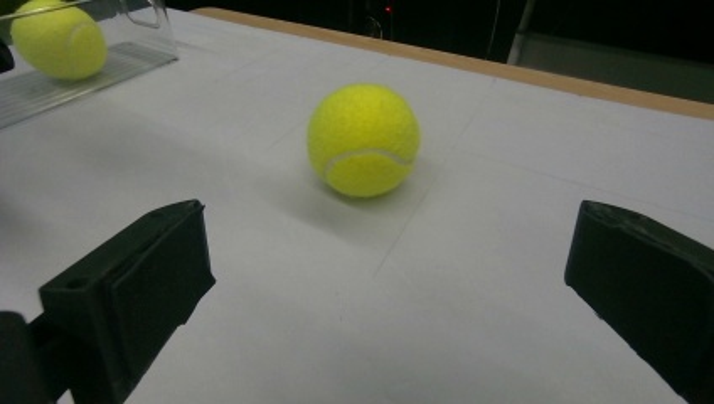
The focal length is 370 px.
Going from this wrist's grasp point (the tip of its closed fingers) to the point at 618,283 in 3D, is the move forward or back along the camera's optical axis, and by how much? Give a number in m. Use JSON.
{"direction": "back", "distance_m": 0.036}

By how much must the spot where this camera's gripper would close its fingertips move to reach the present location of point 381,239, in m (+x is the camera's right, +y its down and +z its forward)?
(0.006, 0.012, 0.092)

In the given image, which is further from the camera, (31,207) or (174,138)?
(174,138)

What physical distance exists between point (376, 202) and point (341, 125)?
0.059 metres

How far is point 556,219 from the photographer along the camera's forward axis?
221mm

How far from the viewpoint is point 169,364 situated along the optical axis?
150 mm

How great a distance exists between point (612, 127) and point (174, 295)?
0.351 meters

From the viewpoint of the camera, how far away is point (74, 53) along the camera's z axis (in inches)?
12.11

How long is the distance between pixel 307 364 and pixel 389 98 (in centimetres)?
13.8

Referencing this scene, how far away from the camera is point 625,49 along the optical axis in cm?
124.6

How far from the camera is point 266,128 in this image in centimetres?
28.9

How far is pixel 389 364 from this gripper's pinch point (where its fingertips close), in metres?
0.072

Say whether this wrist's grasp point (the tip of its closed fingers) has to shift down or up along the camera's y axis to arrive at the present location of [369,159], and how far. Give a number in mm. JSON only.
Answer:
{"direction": "up", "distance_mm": 31}

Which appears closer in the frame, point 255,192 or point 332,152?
point 332,152

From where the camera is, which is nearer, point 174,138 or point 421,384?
point 421,384

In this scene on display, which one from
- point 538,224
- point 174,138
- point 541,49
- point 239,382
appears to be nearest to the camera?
point 239,382

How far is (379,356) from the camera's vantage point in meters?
0.155

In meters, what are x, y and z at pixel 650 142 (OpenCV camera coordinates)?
(0.235, -0.048, 0.288)

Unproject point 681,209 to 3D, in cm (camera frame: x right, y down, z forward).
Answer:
(20.7, 0.4, 23.0)

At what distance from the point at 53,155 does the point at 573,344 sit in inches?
13.36

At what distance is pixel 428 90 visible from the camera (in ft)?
1.145

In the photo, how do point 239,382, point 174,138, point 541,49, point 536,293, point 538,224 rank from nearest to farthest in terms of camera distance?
point 239,382
point 536,293
point 538,224
point 174,138
point 541,49

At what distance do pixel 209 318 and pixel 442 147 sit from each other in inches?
7.72

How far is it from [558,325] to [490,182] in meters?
0.105

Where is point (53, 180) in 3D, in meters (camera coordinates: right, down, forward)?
(-0.197, -0.014, 0.236)

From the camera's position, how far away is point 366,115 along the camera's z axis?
190 mm

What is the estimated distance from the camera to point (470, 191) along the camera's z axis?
238 millimetres
